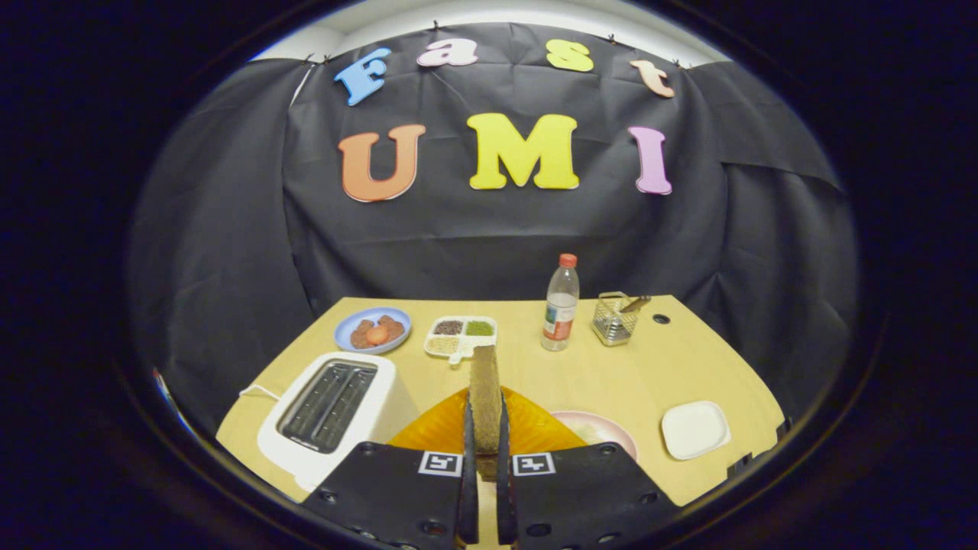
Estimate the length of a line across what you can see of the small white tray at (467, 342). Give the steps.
Actual size ≈ 16.2 cm
Opposite edges: (425, 340), (496, 340)
Apparent size = 496 − 425 = 71 px
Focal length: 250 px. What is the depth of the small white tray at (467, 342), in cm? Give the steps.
Depth = focal length × actual size ÷ apparent size = 250 × 16.2 ÷ 71 = 57.0 cm
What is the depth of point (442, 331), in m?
0.563
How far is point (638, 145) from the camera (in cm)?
66.2
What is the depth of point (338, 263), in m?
0.789
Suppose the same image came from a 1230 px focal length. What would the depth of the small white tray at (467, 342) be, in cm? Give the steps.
Depth = focal length × actual size ÷ apparent size = 1230 × 16.2 ÷ 71 = 280.6 cm
